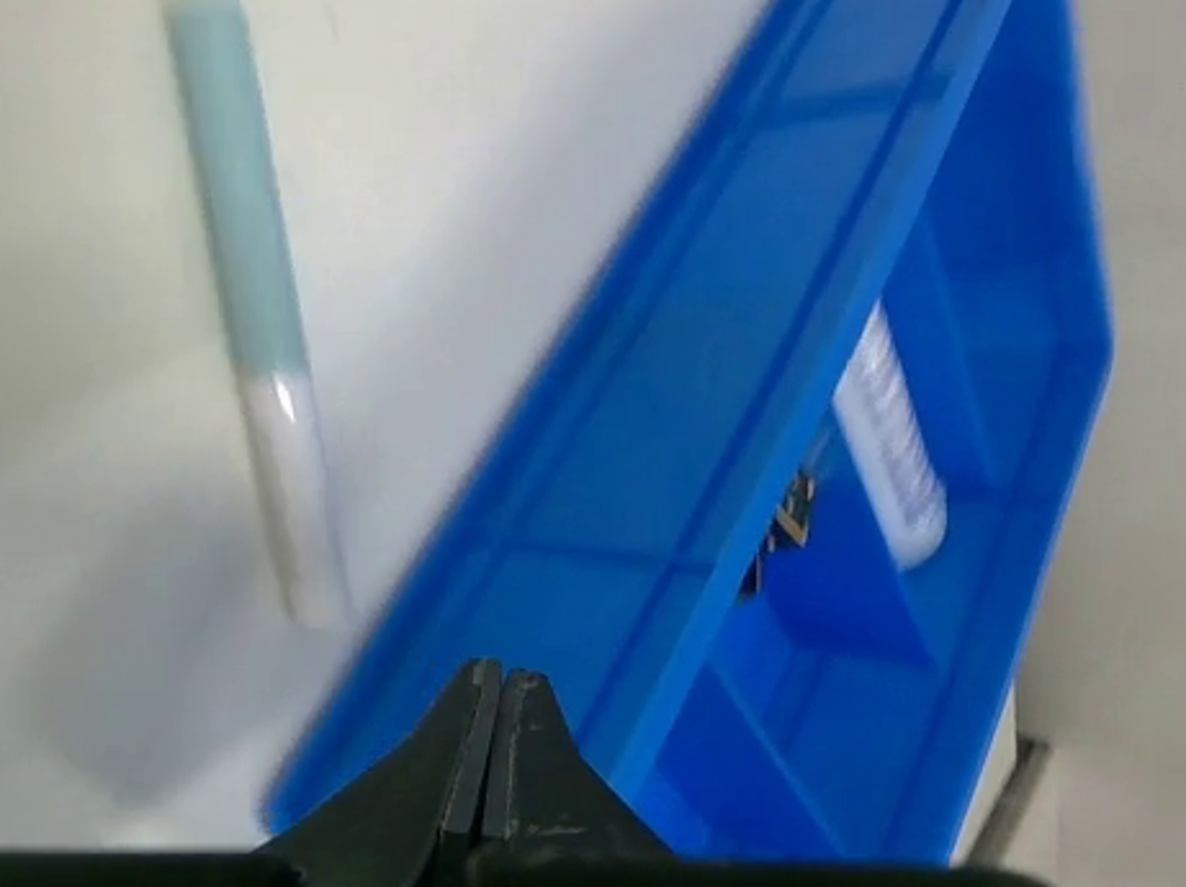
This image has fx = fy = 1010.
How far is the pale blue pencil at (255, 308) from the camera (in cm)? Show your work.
Real span ≈ 1.5 cm
Opposite edges: (223, 314), (296, 301)
Span in the image = √((296 − 223)² + (314 − 301)²) = 74 px
Depth = focal length × real span ÷ span in the image = 1010 × 1.5 ÷ 74 = 20.5 cm
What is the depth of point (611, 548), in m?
0.215
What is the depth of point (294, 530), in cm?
21.9
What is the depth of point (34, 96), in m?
0.169
